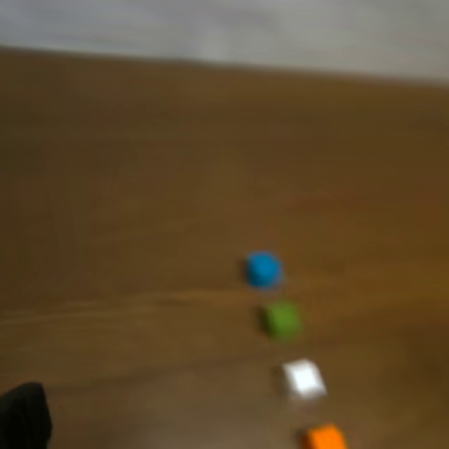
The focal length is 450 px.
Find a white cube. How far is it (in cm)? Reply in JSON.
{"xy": [305, 386], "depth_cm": 40.7}
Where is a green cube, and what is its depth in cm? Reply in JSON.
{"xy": [281, 311], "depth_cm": 43.6}
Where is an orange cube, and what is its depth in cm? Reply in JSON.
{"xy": [327, 446], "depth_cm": 38.5}
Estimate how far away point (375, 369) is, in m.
0.461
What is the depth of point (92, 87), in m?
0.571
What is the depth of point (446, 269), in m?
0.571
